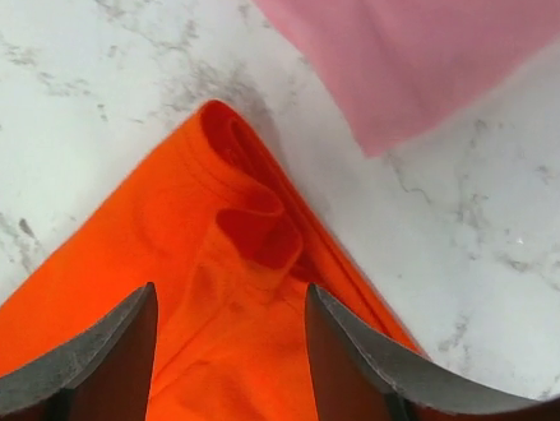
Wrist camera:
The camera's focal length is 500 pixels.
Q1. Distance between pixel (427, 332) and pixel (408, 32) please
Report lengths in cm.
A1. 11 cm.

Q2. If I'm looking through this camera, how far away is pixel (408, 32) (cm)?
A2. 16 cm.

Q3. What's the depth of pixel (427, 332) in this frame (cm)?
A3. 19 cm.

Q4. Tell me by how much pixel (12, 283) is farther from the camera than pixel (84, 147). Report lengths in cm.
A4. 4 cm.

